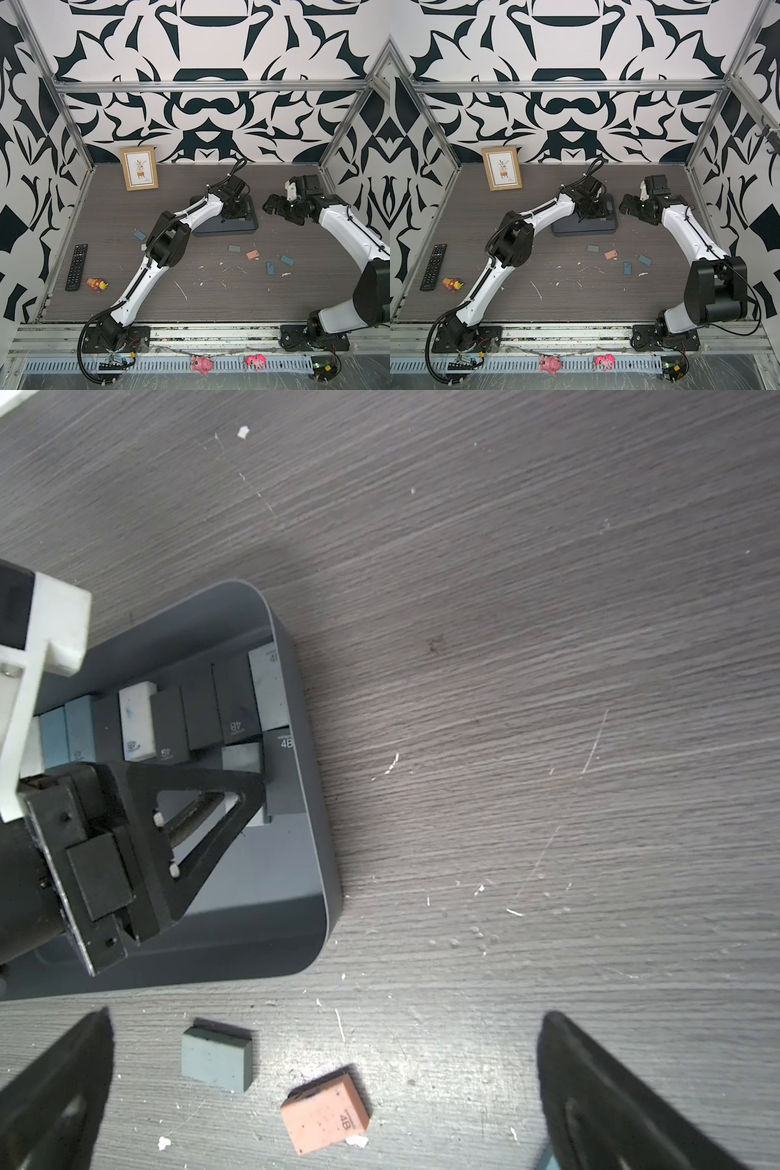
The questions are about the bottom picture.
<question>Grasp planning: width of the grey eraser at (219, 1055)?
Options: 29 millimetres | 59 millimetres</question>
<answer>29 millimetres</answer>
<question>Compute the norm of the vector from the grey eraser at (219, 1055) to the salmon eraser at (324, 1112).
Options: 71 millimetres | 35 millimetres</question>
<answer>71 millimetres</answer>
